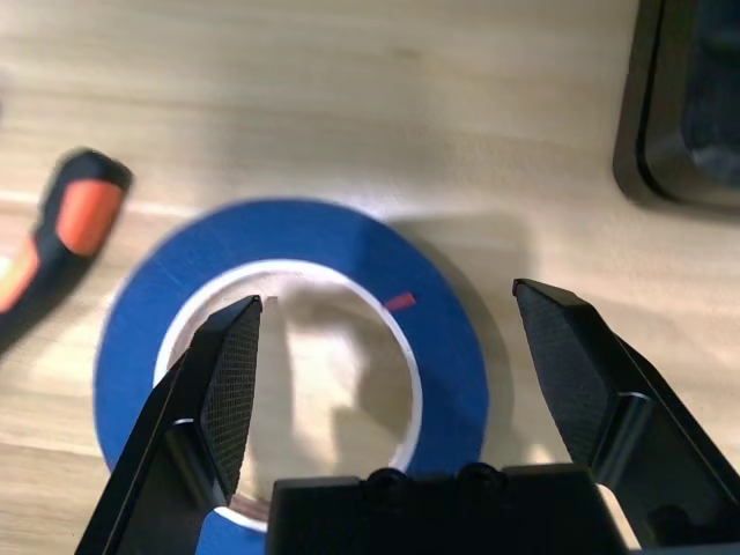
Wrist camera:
[INFO] depth at the table at (x=289, y=105): 159 mm
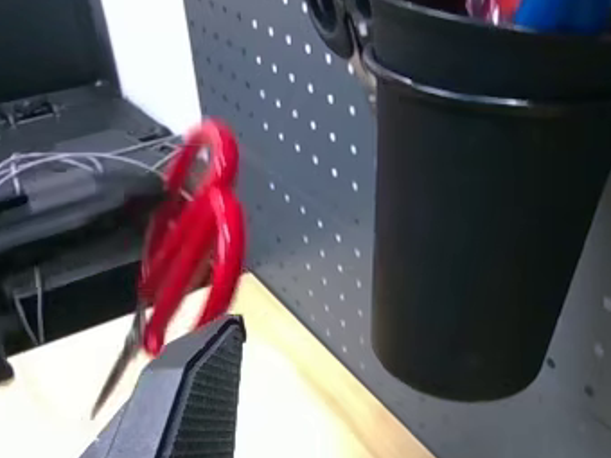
[INFO] depth at the black cup at (x=466, y=196): 182 mm
